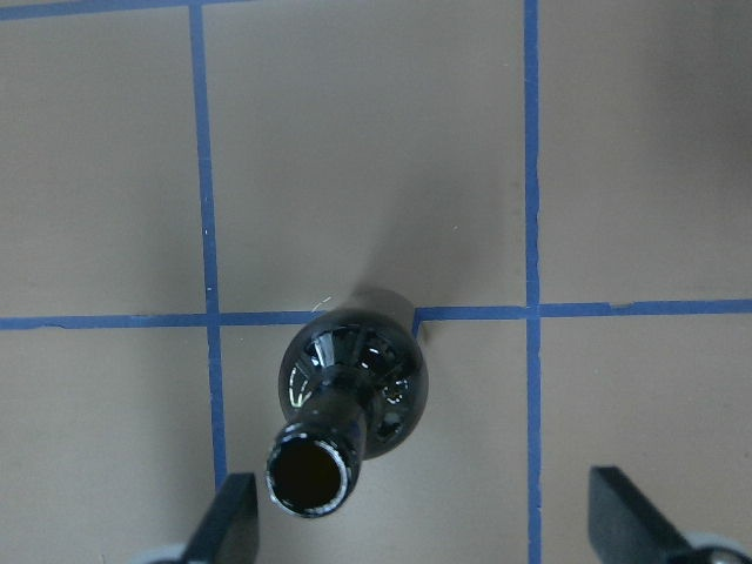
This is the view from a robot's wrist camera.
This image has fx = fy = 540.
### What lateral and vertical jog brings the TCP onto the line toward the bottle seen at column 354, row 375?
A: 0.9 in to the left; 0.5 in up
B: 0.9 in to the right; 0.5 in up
A

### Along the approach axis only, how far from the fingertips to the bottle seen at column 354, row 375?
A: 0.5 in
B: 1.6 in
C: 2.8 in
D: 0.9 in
C

